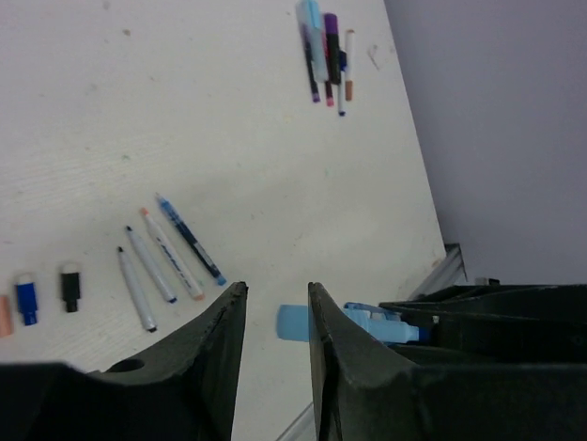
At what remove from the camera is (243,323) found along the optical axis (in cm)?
14.1

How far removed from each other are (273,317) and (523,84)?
0.59 meters

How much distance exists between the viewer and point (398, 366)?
6.9 cm

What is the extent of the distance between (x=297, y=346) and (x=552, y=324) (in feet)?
1.08

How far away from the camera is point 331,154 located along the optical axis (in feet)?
1.83

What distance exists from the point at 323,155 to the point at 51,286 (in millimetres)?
377

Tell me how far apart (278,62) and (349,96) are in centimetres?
14.9

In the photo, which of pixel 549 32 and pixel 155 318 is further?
pixel 549 32

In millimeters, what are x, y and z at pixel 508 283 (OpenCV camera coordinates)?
(471, 138, 782)

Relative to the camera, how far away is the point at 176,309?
0.38 m

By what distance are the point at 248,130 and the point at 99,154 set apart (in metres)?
0.18

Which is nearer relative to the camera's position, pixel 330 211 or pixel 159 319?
pixel 159 319

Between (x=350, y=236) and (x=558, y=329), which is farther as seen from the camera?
(x=350, y=236)

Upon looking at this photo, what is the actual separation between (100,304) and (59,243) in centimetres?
6.4

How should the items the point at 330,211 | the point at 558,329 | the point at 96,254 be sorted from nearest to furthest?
the point at 558,329
the point at 96,254
the point at 330,211

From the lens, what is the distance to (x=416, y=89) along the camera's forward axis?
76.7cm

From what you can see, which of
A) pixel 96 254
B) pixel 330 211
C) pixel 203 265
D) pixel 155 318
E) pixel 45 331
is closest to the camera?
pixel 45 331

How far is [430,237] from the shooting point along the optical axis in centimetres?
75.8

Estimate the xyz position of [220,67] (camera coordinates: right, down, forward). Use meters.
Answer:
(-0.086, -0.181, 0.434)

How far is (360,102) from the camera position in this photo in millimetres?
619

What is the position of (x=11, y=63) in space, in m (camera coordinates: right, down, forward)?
(-0.227, -0.126, 0.299)

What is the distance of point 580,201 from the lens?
25.27 inches

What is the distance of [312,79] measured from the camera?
1.774 feet
